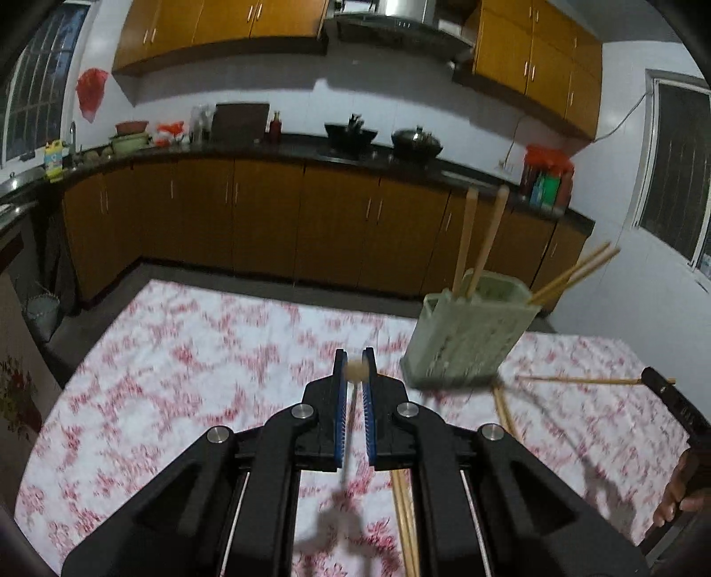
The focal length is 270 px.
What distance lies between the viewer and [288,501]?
0.159 ft

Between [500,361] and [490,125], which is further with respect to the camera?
[490,125]

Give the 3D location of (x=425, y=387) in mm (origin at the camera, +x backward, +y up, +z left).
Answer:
(-334, -129, -93)

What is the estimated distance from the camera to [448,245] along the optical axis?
1505mm

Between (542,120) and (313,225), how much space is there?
200.1cm

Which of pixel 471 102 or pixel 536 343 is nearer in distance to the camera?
pixel 536 343

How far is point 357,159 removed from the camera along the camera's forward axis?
1.312 m

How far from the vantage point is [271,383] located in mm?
299

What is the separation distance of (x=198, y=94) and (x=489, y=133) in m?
2.224

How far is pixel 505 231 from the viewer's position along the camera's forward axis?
4.756 feet

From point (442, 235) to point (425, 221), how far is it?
13.3 centimetres

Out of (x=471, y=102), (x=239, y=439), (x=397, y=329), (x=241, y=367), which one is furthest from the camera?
(x=471, y=102)

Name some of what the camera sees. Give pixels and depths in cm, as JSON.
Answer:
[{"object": "single chopstick", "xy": [357, 369], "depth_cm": 12.2}, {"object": "floral tablecloth", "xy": [187, 355], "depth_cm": 29.8}]

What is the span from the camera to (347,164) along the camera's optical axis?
1.275 metres

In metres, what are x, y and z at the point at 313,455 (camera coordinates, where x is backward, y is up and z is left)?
(-0.065, -0.046, 0.011)

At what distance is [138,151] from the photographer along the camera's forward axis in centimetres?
126.0

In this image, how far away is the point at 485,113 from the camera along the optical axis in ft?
5.135

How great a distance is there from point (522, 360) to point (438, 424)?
0.440m
